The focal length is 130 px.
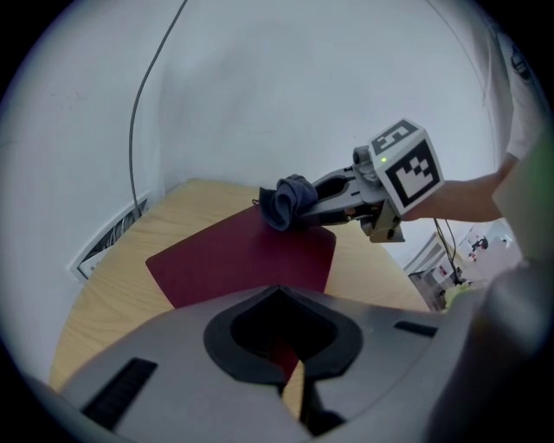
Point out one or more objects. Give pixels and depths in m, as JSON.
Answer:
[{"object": "cover", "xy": [238, 260], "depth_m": 0.132}, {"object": "cloth", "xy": [287, 202], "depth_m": 0.134}]

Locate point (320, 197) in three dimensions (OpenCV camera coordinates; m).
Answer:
(0.075, -0.041, 0.217)

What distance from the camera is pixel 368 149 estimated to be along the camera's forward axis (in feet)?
0.439

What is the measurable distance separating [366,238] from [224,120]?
556 mm

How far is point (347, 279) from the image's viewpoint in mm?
200

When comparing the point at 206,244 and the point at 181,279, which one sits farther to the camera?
the point at 206,244

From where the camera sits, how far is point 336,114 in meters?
0.337

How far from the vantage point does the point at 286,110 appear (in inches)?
12.92

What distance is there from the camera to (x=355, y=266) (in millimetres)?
232

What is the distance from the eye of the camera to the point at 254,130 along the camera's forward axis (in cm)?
35.5

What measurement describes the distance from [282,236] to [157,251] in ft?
0.597

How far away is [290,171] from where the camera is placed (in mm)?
439

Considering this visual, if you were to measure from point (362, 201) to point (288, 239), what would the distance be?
0.100 m

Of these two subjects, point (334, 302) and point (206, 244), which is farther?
point (206, 244)

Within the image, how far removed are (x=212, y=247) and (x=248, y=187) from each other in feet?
1.086

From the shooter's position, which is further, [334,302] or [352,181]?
[352,181]

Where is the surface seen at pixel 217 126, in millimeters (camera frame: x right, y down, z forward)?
(-185, -294, 333)

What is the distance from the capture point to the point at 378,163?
9.8cm
